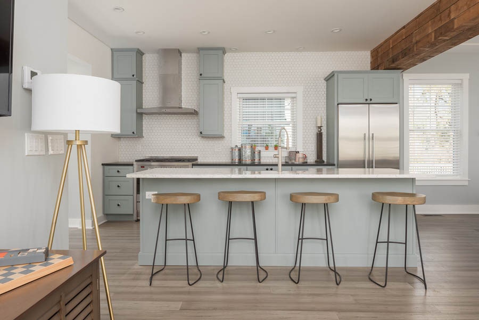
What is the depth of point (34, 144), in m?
1.83
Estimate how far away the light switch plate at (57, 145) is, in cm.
204.5
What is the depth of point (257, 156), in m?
5.81
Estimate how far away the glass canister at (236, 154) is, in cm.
580.1
